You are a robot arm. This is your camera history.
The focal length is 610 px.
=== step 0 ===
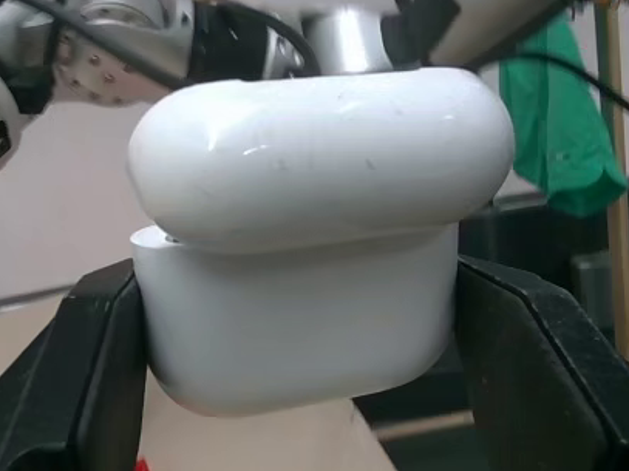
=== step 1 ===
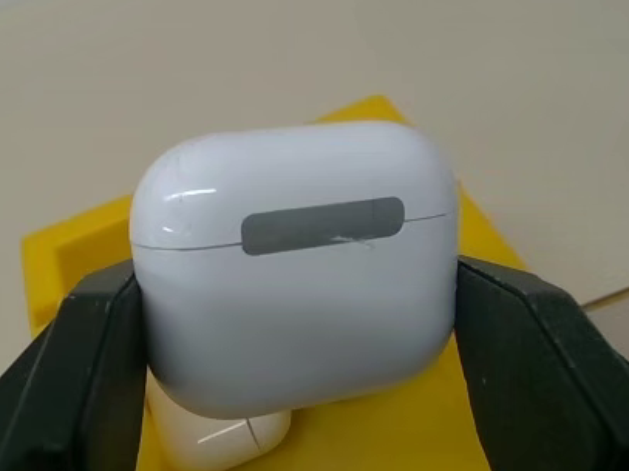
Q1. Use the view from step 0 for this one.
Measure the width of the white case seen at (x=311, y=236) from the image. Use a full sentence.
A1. To fit around the white case seen at (x=311, y=236), the fingers should spread 0.047 meters.

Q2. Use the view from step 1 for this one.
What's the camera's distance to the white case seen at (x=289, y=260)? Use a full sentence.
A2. The camera sees the white case seen at (x=289, y=260) at a depth of 0.085 meters.

